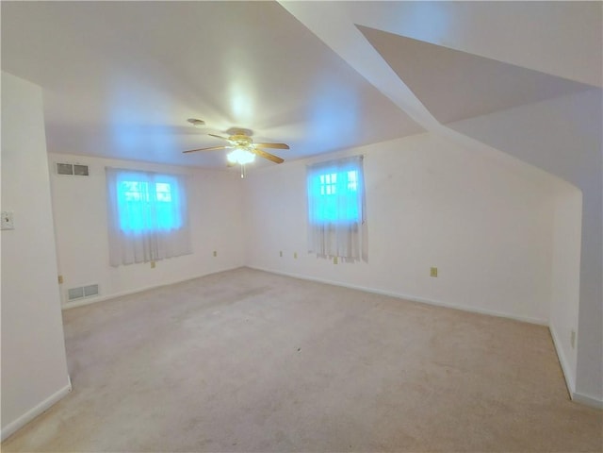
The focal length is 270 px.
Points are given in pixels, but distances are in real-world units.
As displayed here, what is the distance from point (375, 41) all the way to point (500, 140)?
1235 mm

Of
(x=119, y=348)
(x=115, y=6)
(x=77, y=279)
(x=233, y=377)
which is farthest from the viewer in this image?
(x=77, y=279)

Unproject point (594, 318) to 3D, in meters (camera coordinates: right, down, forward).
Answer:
(1.71, 0.54, 1.57)

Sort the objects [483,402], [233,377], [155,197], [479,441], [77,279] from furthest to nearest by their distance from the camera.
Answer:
1. [155,197]
2. [77,279]
3. [233,377]
4. [483,402]
5. [479,441]

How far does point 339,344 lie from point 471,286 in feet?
5.70

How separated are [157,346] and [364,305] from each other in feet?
7.41

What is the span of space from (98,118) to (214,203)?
2.93 meters

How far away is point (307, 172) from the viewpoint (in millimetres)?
4316

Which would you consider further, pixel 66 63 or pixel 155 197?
pixel 155 197

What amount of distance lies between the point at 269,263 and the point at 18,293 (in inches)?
153

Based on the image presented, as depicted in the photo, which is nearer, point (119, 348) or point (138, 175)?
point (119, 348)

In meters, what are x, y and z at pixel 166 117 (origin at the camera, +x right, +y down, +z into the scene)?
(-1.18, -0.95, 2.35)

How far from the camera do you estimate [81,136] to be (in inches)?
111

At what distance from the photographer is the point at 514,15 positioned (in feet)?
2.42

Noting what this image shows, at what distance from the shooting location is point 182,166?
4699mm

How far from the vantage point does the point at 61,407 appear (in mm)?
1687

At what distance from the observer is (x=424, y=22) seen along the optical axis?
2.80 feet

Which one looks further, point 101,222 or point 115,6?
point 101,222

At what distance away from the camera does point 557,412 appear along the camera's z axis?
153 cm

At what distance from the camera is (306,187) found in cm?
443

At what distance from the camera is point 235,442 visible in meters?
1.41

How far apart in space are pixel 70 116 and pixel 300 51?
2.13 meters

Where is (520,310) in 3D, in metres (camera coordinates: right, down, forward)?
(2.22, 0.86, 2.72)
